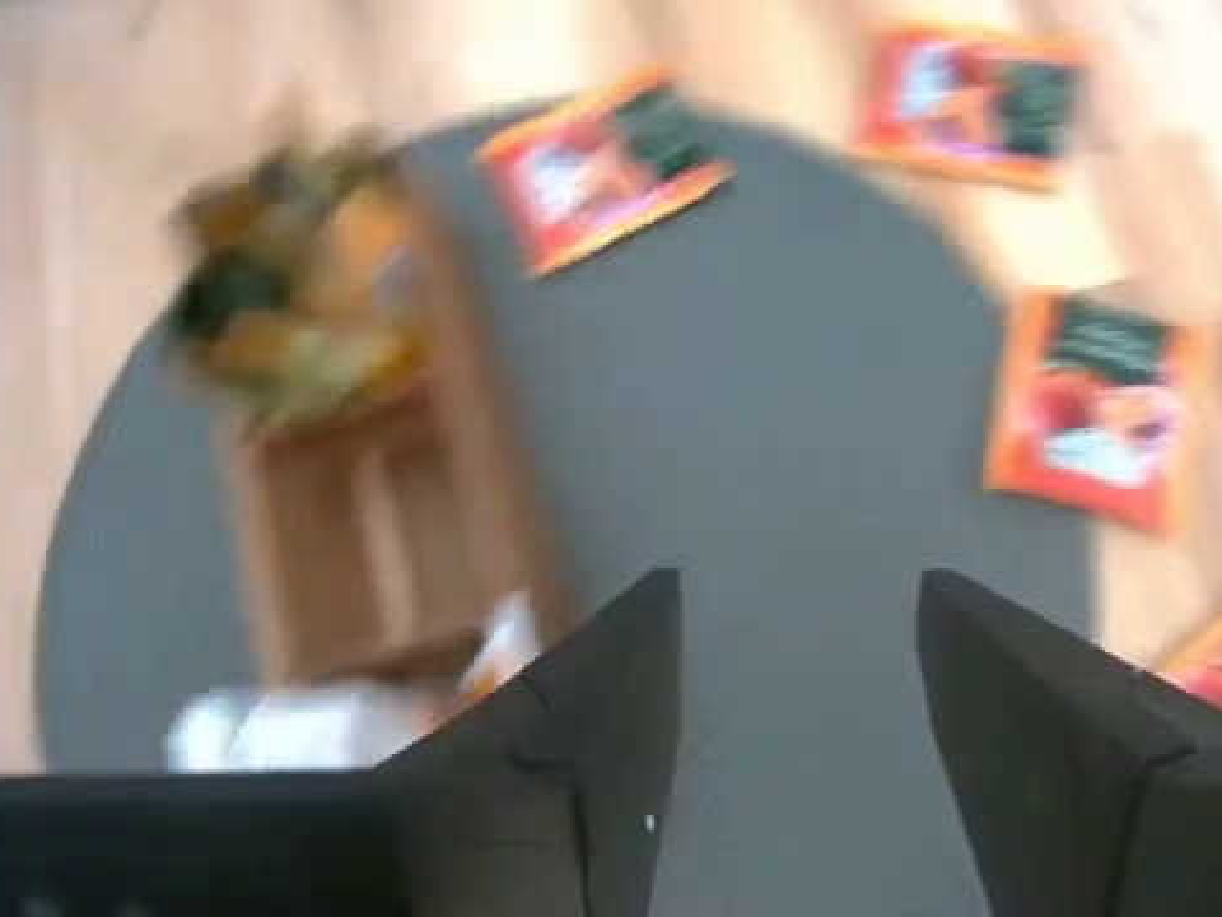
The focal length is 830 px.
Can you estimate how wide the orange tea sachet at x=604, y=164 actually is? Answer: 8.2 centimeters
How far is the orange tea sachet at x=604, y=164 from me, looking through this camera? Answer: 32.2 centimeters
